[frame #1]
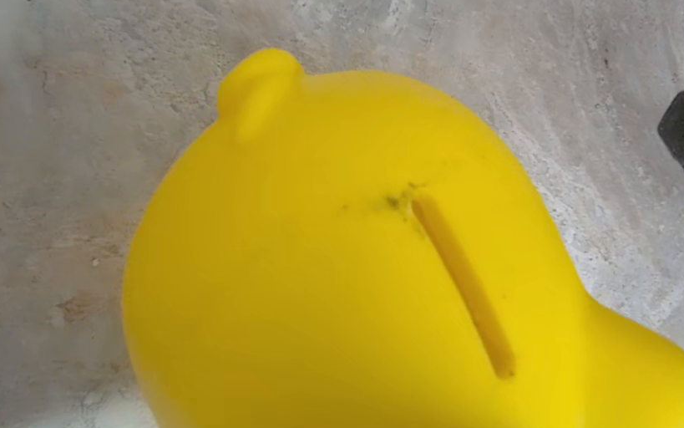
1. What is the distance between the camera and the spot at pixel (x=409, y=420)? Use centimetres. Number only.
8.9
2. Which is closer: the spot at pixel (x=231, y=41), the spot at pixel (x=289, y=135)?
spot at pixel (x=289, y=135)
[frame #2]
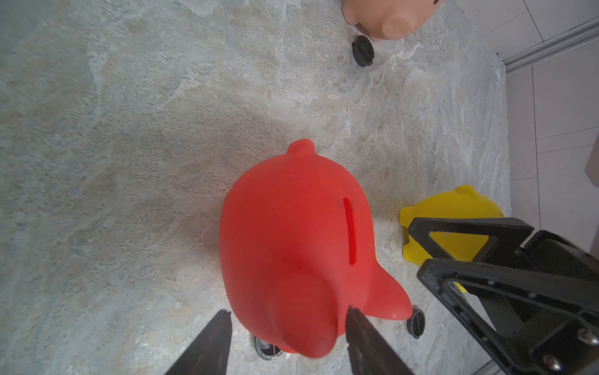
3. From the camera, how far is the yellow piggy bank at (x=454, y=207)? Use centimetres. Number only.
24.5
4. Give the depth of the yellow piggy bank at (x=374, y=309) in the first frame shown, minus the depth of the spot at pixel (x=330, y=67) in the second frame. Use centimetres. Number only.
-14.7
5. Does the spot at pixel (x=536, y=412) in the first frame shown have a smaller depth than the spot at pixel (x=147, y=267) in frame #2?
yes
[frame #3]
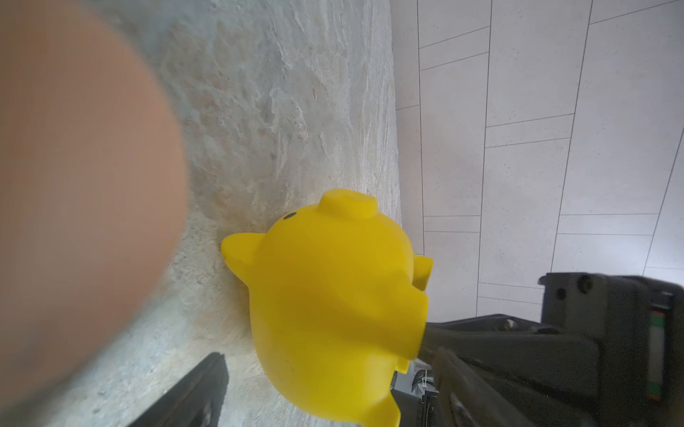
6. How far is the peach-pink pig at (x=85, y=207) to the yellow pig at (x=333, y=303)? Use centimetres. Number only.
9.7
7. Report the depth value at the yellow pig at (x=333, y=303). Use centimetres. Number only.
10.2
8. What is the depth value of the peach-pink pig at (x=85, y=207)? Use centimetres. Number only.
8.5
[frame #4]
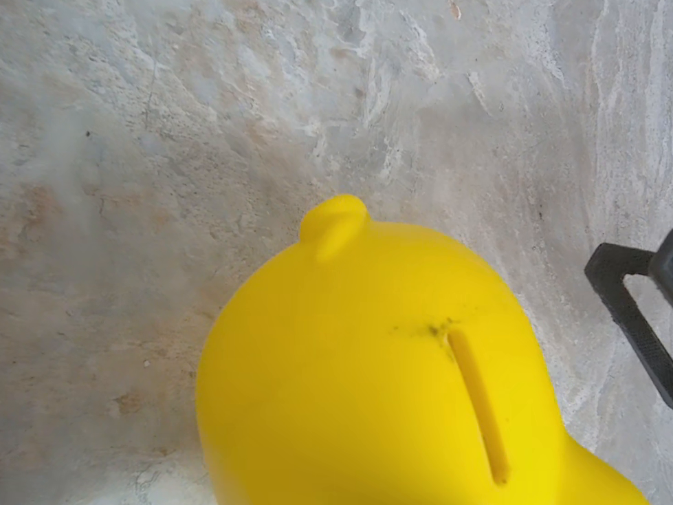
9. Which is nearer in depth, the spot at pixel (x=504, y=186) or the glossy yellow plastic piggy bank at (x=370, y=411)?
glossy yellow plastic piggy bank at (x=370, y=411)
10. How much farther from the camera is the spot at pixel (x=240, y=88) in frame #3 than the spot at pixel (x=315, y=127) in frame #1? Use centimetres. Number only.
3.8
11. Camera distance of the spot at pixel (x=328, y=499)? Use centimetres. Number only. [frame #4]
8.6
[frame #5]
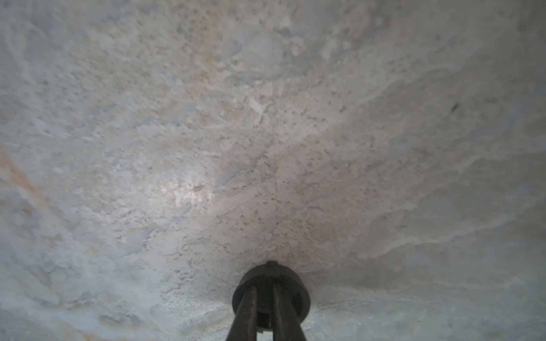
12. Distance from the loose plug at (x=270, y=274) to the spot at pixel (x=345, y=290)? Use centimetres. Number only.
4.1
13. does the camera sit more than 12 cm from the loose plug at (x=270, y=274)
no
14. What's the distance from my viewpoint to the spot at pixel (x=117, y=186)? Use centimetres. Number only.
8.2
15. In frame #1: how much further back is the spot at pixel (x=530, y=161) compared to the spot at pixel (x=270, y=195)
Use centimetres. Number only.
11.5
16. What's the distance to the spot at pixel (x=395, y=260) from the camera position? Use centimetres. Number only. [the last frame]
9.1
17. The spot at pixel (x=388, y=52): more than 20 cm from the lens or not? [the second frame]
yes
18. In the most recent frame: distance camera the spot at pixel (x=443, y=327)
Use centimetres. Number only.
10.5
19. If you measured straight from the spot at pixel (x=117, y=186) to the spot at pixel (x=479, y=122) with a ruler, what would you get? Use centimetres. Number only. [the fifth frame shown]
14.5
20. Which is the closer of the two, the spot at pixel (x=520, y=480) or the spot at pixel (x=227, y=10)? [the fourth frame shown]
spot at pixel (x=520, y=480)
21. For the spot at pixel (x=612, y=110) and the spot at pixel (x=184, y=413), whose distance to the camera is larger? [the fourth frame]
spot at pixel (x=612, y=110)
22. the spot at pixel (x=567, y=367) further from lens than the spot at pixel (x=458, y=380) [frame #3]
yes
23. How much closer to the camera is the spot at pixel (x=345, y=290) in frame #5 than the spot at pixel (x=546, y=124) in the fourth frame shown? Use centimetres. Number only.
17.6
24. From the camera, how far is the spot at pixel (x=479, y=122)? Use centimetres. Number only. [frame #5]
7.2
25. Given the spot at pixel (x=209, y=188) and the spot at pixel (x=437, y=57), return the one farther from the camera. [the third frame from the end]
spot at pixel (x=437, y=57)
